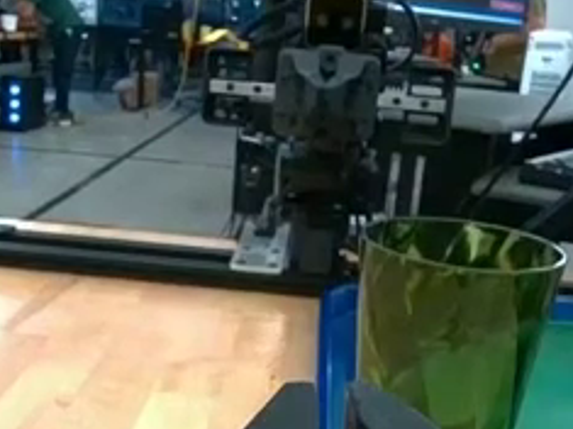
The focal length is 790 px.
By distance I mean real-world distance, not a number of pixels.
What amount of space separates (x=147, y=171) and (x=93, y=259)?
450.7 centimetres

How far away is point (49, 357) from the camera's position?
1.891 feet

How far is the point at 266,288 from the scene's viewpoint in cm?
75.9

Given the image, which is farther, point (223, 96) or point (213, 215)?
point (213, 215)

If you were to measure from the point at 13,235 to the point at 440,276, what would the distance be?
605 mm

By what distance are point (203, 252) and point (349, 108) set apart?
0.311 metres

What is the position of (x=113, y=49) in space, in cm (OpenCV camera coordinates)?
(-119.7, -112.1, 550.4)

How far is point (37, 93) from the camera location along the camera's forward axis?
5.137m

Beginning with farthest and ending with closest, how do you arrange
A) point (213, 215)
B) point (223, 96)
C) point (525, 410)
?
point (213, 215), point (223, 96), point (525, 410)

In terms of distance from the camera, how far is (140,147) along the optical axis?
5842 mm

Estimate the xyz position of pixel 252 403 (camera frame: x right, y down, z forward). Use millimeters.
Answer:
(-24, 130, 531)

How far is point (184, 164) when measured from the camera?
214.16 inches

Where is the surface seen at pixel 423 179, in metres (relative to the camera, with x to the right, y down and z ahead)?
(0.187, -0.046, 1.109)

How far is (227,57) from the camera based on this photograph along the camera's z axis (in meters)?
0.603

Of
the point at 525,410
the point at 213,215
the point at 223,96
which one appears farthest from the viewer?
the point at 213,215

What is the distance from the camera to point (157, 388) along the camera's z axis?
1.770 ft

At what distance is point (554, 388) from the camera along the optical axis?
0.569 meters

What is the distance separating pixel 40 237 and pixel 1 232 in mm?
40

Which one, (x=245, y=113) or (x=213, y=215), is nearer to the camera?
(x=245, y=113)

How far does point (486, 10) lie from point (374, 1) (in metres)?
0.674

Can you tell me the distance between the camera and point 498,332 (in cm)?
33.1

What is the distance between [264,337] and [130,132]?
5.294 metres
